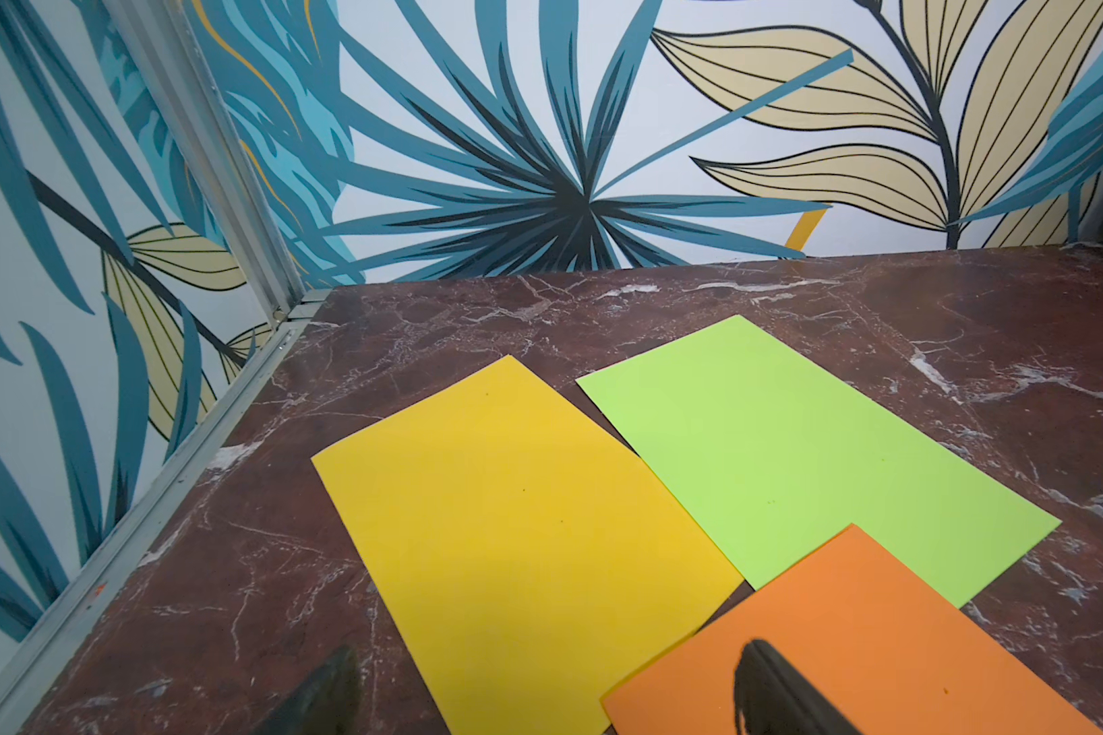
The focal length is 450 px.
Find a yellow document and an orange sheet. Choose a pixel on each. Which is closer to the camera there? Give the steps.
Yellow document: at (544, 568), depth ≈ 21.8 cm
Orange sheet: at (975, 728), depth ≈ 16.3 cm
Comparison: 16.3 < 21.8
Closer: orange sheet
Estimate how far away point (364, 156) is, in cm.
39.9
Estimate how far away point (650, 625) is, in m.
0.196
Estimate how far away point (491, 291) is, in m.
0.416
